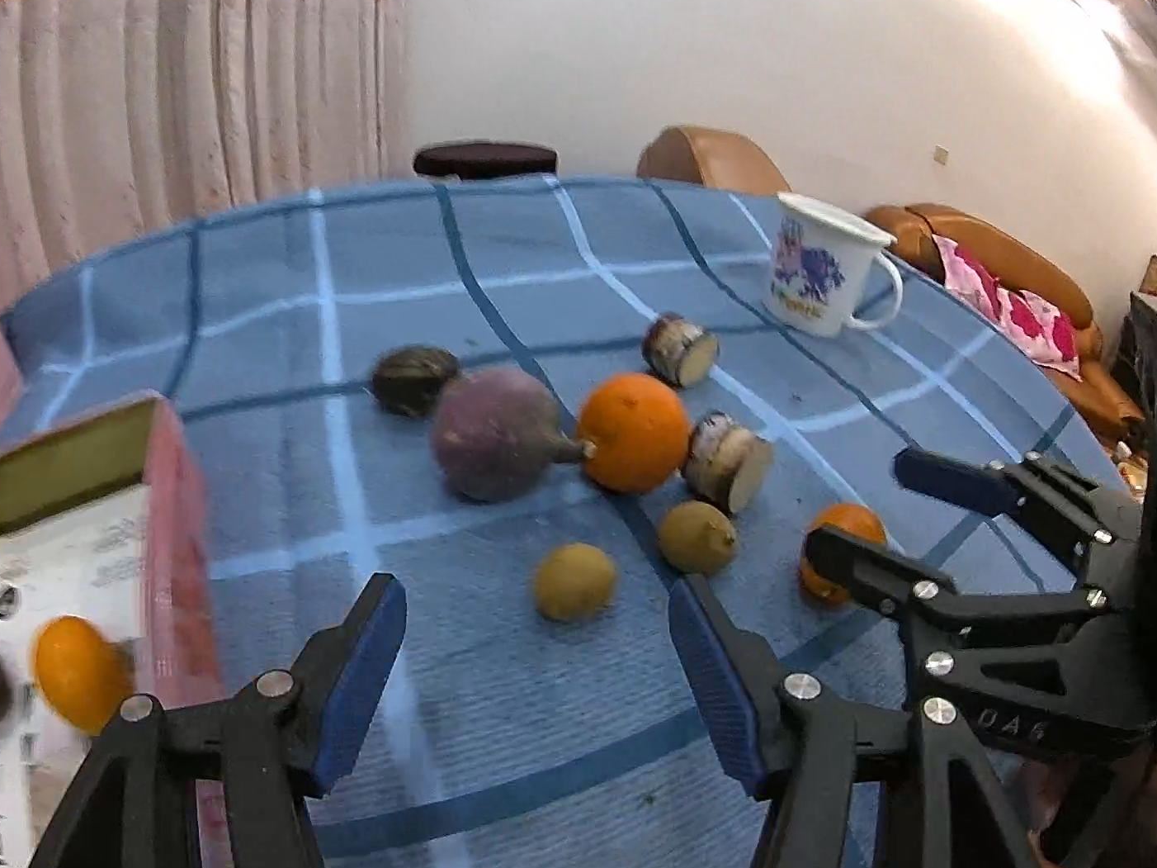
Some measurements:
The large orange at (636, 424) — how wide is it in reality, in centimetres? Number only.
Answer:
4.4
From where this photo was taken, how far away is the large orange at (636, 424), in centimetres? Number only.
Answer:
18.7
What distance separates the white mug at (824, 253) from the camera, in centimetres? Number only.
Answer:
30.8
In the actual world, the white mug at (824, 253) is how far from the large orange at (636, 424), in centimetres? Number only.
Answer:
25.2
